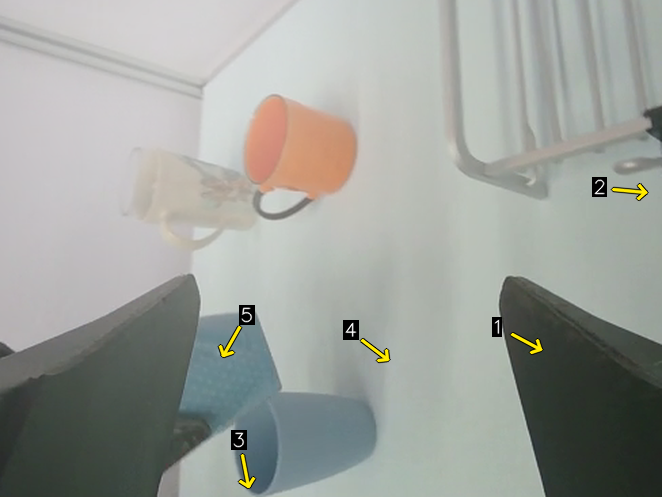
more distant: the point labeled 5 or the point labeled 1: The point labeled 5.
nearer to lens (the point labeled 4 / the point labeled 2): The point labeled 2.
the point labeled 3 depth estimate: 0.43 meters.
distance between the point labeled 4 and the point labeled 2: 0.25 meters.
